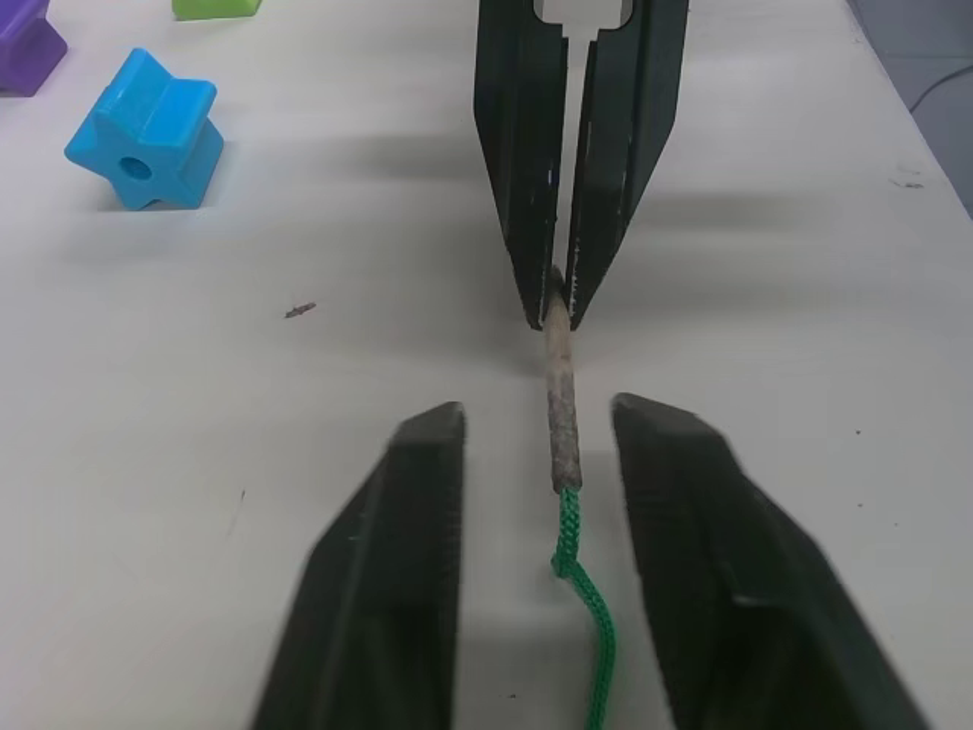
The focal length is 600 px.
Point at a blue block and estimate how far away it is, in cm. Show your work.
Location: (145, 148)
Endpoints: (118, 198), (197, 79)
Size in the image = √((197 - 118)² + (198 - 79)²) = 143 px
Real size ≈ 3.9 cm
Depth = focal length · real size / size in the image = 600 · 3.9 / 143 = 16.4 cm
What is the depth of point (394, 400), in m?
0.127
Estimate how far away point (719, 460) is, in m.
0.073
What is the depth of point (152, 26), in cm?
23.1
